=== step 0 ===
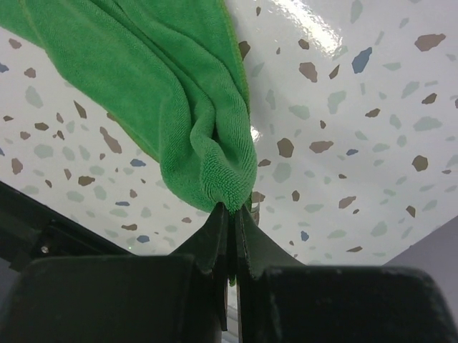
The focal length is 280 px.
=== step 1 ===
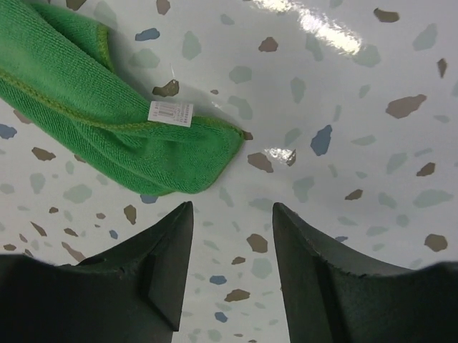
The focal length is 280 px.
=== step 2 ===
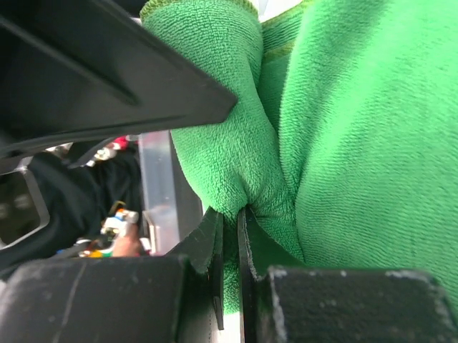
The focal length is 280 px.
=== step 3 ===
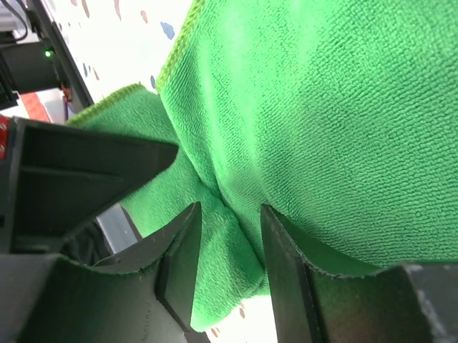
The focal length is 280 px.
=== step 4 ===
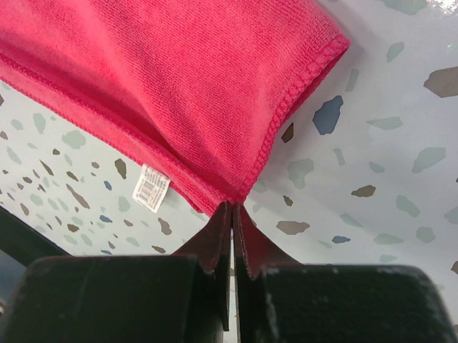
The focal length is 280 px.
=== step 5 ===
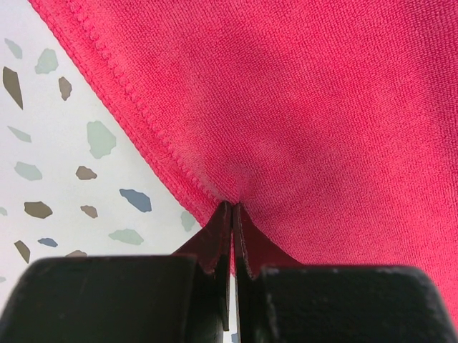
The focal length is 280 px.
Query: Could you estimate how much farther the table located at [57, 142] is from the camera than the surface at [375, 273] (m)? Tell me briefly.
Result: 0.109 m behind.
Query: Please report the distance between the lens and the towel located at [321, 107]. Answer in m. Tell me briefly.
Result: Close to 0.124 m.
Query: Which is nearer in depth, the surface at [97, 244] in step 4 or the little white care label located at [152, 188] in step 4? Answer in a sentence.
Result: It looks like the little white care label located at [152, 188] in step 4 is nearer.
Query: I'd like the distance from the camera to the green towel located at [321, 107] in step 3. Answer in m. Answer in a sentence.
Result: The depth is 0.092 m.
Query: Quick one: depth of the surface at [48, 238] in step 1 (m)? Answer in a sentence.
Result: It's roughly 0.261 m from the lens.
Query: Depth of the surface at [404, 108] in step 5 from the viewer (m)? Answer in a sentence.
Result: It's about 0.123 m away.
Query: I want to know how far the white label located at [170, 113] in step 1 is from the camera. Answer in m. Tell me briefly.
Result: 0.163 m from the camera.
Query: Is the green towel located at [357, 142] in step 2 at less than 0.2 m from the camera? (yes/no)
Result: Yes.
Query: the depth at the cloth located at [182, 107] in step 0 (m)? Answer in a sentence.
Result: It's 0.229 m away.
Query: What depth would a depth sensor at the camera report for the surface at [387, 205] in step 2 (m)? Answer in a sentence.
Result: It's 0.096 m away.
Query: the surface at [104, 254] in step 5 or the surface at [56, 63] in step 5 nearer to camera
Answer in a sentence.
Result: I'd say the surface at [56, 63] in step 5.
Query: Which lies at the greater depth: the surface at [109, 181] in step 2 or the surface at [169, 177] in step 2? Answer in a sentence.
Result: The surface at [109, 181] in step 2 is further.
